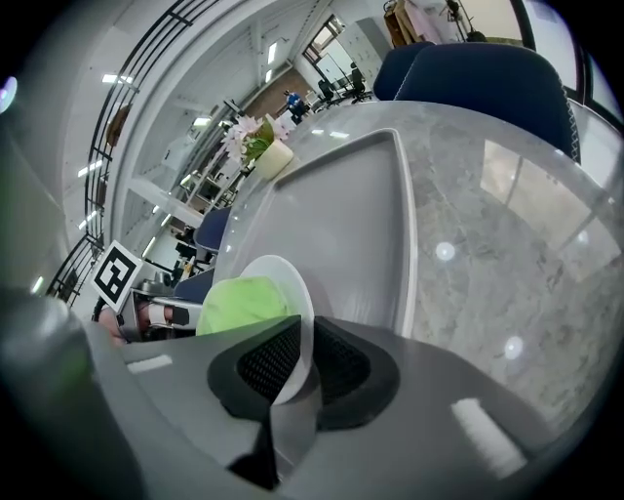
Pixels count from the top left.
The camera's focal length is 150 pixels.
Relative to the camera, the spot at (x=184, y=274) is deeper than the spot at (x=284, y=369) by 86.0 centimeters.
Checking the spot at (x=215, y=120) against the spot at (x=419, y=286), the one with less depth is the spot at (x=419, y=286).
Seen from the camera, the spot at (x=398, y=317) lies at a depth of 8.4 centimeters.
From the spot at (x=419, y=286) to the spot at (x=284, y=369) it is 11.6 centimeters.
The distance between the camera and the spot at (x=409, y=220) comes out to 9.1 centimeters.
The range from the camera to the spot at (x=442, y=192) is 10.9 centimeters.
